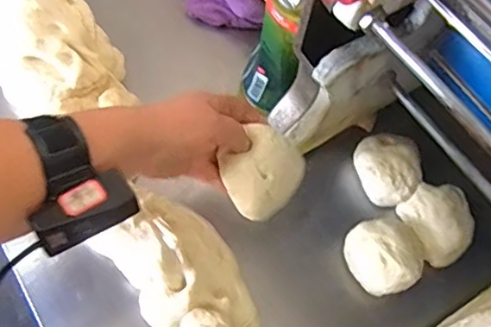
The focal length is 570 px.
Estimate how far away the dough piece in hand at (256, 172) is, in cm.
48.7
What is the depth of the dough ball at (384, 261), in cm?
53.9
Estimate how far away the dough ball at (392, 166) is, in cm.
57.8
